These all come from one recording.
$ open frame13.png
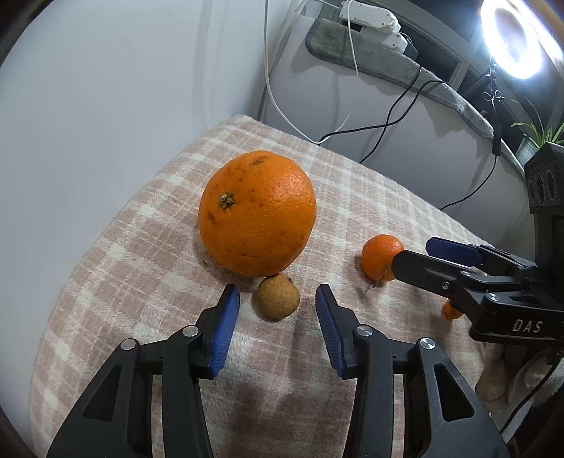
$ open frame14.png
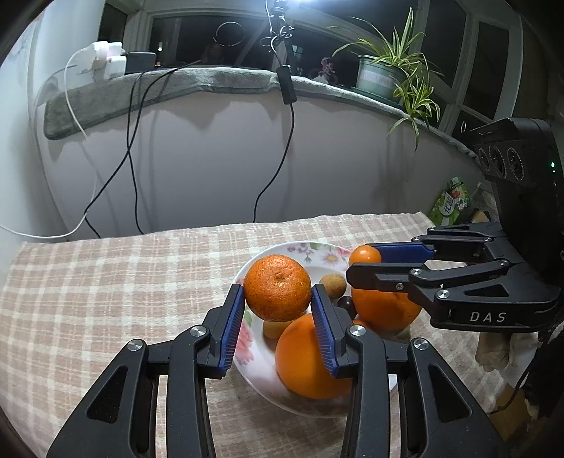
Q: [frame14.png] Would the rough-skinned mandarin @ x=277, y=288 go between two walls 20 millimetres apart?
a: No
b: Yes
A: a
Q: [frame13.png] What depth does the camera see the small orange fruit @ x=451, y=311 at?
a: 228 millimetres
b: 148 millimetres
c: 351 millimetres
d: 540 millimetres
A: b
